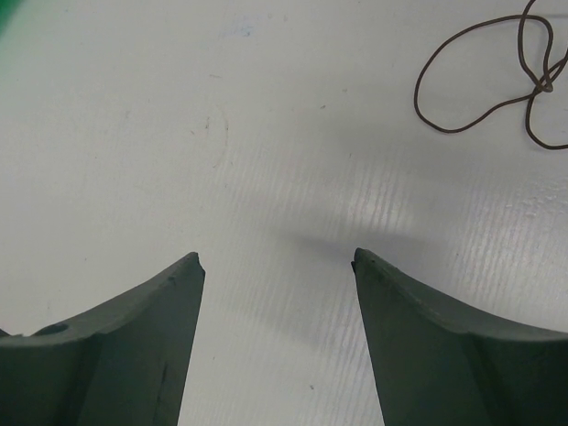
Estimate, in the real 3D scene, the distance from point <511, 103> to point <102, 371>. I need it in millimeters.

~231 mm

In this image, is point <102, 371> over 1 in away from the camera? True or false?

true

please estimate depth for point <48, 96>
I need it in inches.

~12.6 in

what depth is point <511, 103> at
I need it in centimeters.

~20.2 cm

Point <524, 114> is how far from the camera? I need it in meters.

~0.200 m

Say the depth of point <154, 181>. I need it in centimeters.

~28.0 cm

